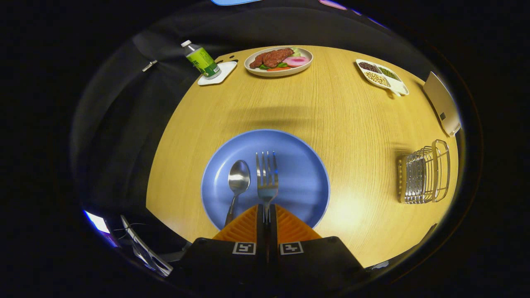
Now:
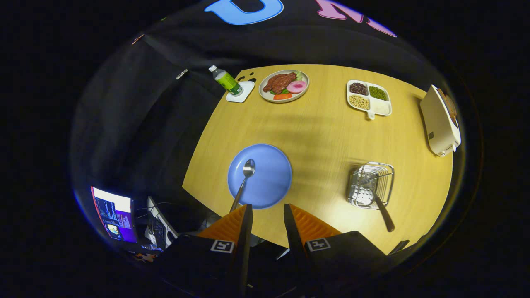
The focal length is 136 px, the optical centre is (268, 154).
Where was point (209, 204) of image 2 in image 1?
[183, 232]
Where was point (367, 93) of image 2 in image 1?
[380, 72]
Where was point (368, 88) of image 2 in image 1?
[378, 68]
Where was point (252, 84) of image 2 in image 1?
[234, 64]
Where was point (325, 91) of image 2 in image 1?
[333, 67]
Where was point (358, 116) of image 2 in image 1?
[381, 93]
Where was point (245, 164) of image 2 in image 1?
[231, 169]
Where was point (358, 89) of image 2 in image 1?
[369, 68]
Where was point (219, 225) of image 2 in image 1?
on the gripper
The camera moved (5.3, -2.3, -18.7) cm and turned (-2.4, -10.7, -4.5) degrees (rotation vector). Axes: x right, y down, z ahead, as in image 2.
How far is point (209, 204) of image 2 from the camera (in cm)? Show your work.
In image 1: (183, 232)
Lens distortion: too large to triangulate
Depth by eye ≈ 46.7 cm
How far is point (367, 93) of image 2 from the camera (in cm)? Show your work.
In image 1: (380, 72)
Lens distortion: too large to triangulate
Depth by eye ≈ 32.4 cm
